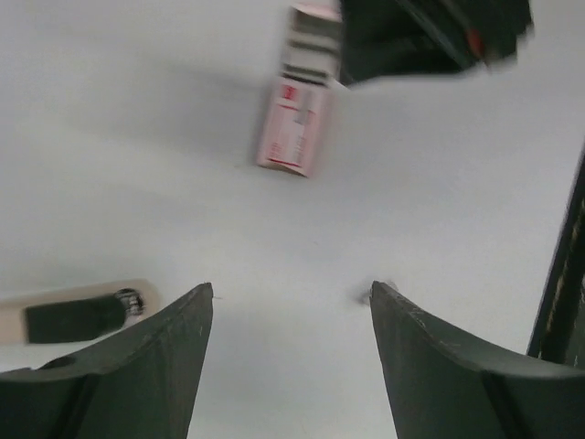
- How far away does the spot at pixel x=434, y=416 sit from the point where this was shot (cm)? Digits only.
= 7.9
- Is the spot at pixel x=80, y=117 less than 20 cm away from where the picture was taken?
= No
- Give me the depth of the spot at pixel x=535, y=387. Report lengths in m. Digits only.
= 0.047
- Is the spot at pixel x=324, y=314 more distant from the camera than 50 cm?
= No
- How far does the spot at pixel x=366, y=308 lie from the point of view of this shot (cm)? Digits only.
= 27.6
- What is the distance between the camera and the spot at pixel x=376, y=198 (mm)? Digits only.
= 271
